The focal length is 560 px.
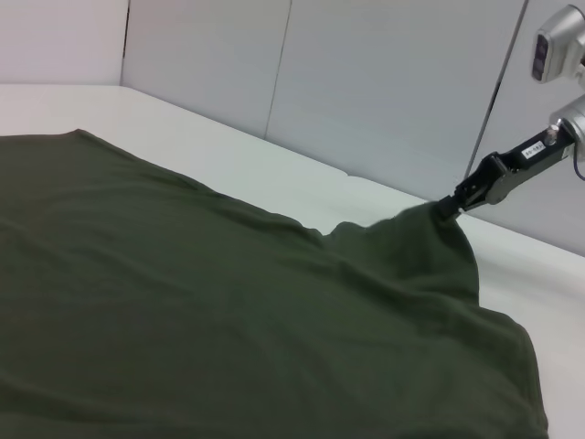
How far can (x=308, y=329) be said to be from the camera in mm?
455

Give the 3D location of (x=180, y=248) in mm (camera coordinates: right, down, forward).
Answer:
(-105, 25, 549)

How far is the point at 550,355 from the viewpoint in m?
0.504

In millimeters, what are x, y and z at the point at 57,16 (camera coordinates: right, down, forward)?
(-421, -379, 1033)

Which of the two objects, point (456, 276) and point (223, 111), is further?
point (223, 111)

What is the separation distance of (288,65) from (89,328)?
0.704 metres

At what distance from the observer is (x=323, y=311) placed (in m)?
0.488

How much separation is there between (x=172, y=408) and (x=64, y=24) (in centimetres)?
92.6

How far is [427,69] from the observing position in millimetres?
857

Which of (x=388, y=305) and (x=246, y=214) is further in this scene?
(x=246, y=214)

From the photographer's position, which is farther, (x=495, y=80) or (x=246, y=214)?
(x=495, y=80)

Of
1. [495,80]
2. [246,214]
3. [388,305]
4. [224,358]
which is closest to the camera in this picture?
[224,358]

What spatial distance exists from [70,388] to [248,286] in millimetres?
195

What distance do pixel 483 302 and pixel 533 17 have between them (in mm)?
428

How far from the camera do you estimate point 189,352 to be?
1.300 feet

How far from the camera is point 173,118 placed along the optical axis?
1050 mm

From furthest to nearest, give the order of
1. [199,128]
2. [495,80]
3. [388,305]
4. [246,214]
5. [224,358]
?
[199,128] → [495,80] → [246,214] → [388,305] → [224,358]

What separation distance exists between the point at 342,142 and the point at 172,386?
2.212 ft

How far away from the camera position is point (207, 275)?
0.508m

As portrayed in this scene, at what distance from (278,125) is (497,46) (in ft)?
1.302

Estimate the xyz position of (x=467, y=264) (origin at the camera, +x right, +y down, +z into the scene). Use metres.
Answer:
(0.196, 0.045, 0.606)

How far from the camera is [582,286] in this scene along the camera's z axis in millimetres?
681

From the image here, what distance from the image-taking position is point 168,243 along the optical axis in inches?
21.76
